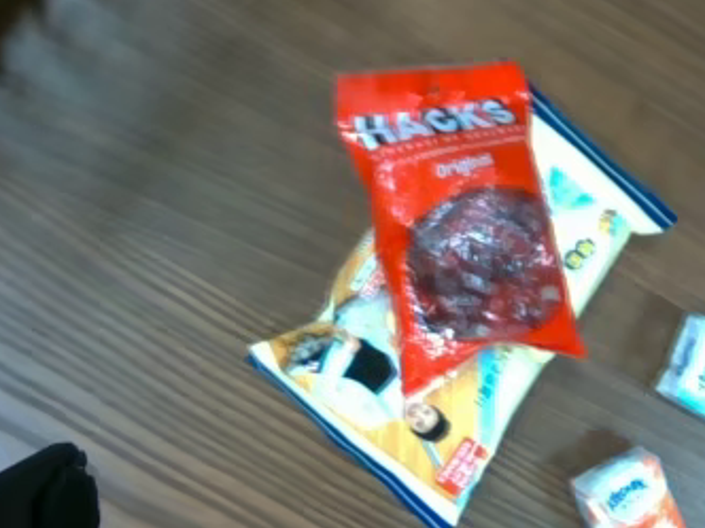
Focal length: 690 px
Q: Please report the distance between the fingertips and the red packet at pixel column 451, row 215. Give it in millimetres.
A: 250 millimetres
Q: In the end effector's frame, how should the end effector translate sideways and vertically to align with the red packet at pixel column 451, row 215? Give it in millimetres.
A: 5 millimetres to the right / 68 millimetres down
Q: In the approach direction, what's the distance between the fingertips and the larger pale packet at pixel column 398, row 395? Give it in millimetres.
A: 201 millimetres
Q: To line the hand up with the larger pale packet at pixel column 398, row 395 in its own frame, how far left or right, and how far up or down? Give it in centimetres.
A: 2.1 centimetres to the left / 14.8 centimetres down
